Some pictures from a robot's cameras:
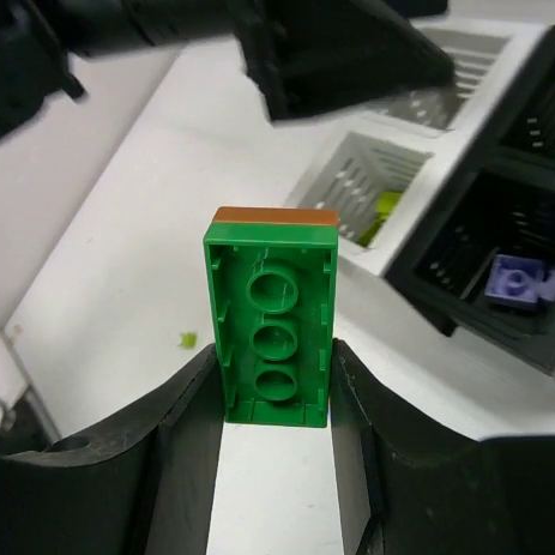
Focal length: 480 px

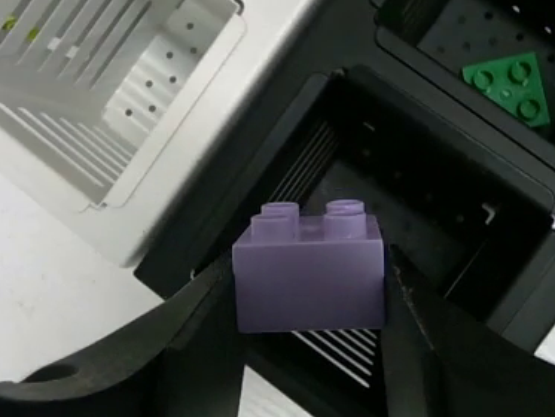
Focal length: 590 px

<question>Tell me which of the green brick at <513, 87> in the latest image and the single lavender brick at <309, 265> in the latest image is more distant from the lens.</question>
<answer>the green brick</answer>
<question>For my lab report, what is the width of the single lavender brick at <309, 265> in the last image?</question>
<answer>1.3 inches</answer>
